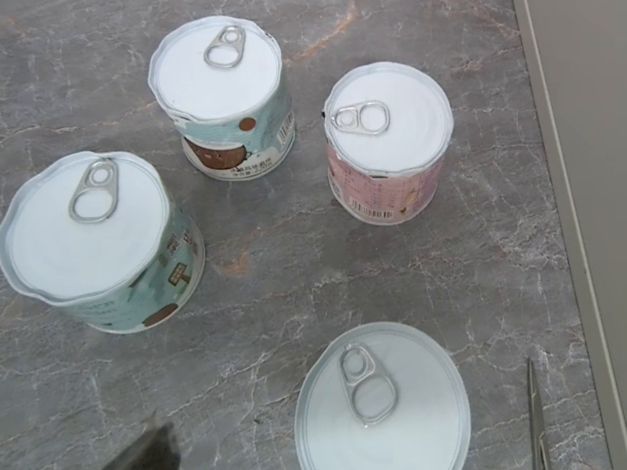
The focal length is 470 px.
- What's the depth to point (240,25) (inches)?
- 11.5 in.
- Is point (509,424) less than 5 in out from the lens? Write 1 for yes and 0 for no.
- 0
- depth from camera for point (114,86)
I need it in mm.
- 359 mm.
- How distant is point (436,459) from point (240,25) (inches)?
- 9.7 in.
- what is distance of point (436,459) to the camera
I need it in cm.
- 19.9 cm.
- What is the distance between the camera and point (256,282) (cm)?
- 29.7 cm.
